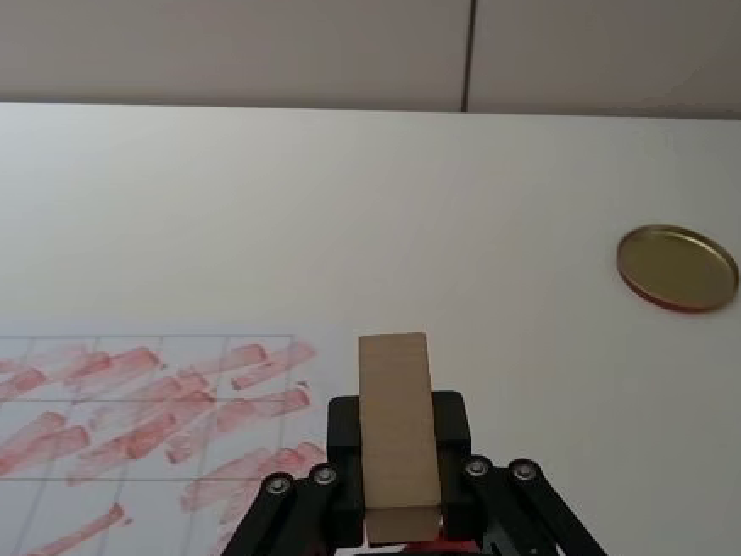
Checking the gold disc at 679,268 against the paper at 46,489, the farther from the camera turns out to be the gold disc.
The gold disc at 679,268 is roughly 6.8 centimetres across.
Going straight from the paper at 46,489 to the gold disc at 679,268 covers 33.9 centimetres.
